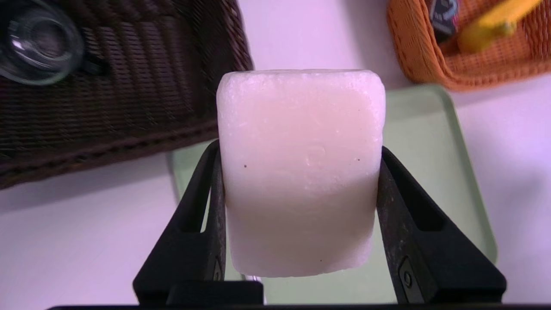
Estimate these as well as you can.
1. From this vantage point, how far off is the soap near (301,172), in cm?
About 11.0cm.
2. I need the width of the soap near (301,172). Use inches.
2.5in, roughly.
